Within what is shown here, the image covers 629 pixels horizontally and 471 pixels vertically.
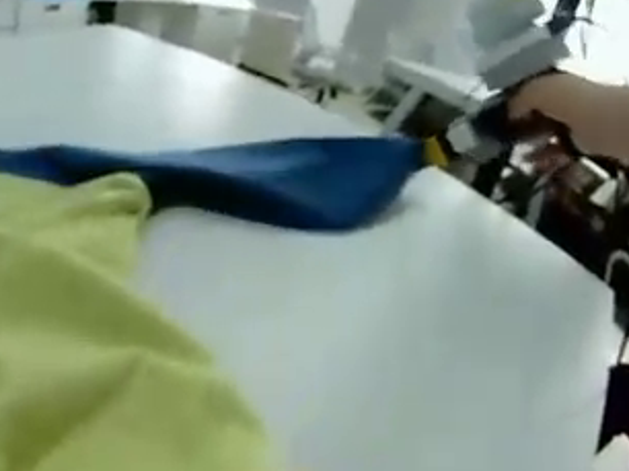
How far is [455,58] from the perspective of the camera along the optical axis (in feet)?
12.914

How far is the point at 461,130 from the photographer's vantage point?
1.065ft

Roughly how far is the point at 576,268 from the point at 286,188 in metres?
0.346

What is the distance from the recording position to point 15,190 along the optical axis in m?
0.243

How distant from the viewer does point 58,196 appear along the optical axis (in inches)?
9.69

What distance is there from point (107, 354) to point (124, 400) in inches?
0.75

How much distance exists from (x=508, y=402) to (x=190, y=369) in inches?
7.04

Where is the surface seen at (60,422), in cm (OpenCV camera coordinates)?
(-9.1, 6.5, 12.7)

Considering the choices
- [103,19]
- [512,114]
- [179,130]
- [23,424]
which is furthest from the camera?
[103,19]

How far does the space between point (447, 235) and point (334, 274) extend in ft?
0.499

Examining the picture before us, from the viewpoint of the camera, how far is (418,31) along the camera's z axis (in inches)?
159.18

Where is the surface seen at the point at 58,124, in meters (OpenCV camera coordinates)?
(-0.242, -0.116, 0.363)

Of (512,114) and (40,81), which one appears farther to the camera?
(40,81)

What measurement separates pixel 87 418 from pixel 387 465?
126 mm

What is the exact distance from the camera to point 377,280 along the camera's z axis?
11.19 inches

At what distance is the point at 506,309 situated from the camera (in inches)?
12.07

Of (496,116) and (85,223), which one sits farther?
(496,116)

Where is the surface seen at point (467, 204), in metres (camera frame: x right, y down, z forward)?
(0.171, -0.038, 0.469)

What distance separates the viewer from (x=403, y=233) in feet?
1.167

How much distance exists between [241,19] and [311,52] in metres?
0.674

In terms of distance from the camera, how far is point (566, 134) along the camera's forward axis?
0.273 metres

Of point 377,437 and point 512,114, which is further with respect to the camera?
point 512,114

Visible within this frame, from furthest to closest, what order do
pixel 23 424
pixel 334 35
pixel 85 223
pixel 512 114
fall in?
pixel 334 35 > pixel 512 114 > pixel 85 223 > pixel 23 424
